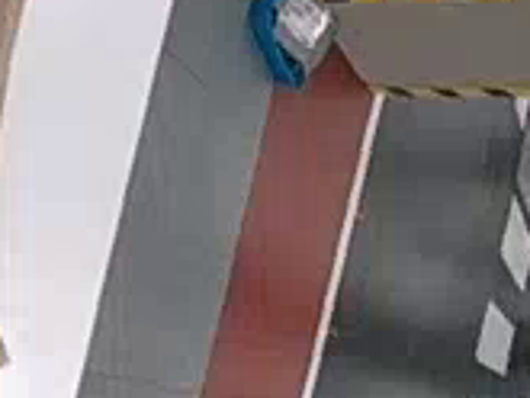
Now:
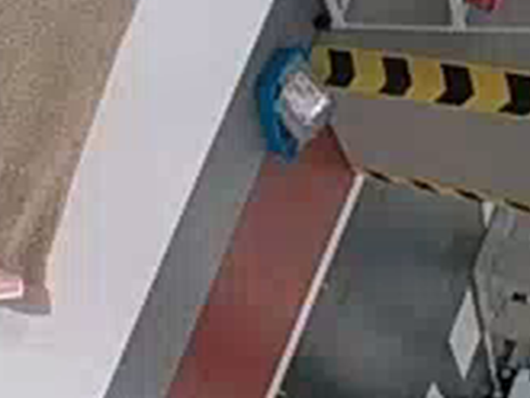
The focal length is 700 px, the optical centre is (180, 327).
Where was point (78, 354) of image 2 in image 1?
[44, 288]
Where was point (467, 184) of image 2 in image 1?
[491, 80]
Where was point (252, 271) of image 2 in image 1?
[279, 211]
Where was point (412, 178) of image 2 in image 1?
[434, 86]
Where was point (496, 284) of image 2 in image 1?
out of view
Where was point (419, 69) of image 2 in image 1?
out of view
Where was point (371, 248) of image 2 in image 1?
[402, 170]
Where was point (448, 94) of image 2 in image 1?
out of view
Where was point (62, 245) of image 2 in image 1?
out of view
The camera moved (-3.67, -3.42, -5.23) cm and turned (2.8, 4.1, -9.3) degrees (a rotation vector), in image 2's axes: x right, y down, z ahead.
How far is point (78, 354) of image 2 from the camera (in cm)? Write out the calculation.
Same point in image 1: (44, 288)
Lens distortion: small
Corrected for the turn = (44, 288) rotated by (-2.8, -4.1, 9.3) degrees = (-3, 296)
Shift in x = -3 - 78 = -81 px
Pixels from centre = -3 - 180 = -183 px
Depth = (focal length × move right - pixels from centre × move ahead) / shift = (700 × (-3.67) - (-183) × (-5.23)) / (-81) = (-2569 - 957.09) / (-81) = -3526.09 / (-81) = 43.5 cm
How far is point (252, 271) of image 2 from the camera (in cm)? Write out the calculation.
Same point in image 1: (279, 211)
Lens distortion: small
Corrected for the turn = (279, 211) rotated by (-2.8, -4.1, 9.3) degrees = (242, 260)
Shift in y = 260 - 271 = -11 px
Pixels from centre = 260 - 327 = -67 px
Depth = (focal length × move down - pixels from centre × move ahead) / shift = (700 × (-3.42) - (-67) × (-5.23)) / (-11) = (-2394 - 350.41) / (-11) = -2744.41 / (-11) = 249.5 cm
